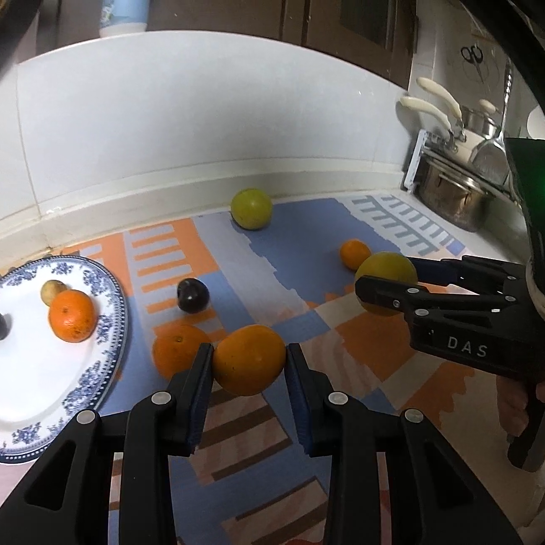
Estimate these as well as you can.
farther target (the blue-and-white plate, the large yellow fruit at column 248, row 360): The blue-and-white plate.
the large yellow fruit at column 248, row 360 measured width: 1.4 inches.
